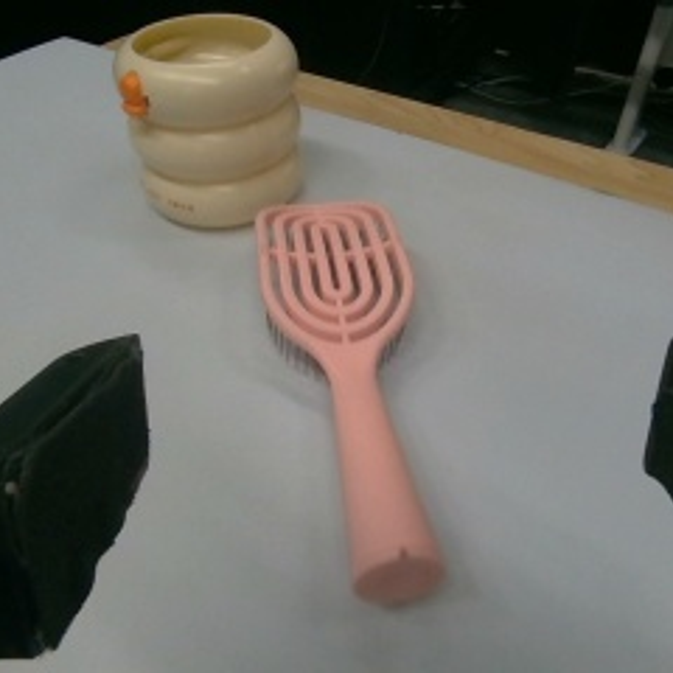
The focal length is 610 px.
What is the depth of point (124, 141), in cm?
46.0
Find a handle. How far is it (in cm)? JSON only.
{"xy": [396, 559], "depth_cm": 18.9}
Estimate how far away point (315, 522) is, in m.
0.236
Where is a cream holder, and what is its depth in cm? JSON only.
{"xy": [206, 65], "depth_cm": 31.0}
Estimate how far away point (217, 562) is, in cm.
22.6
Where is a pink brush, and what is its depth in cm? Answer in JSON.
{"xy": [335, 267], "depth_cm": 30.3}
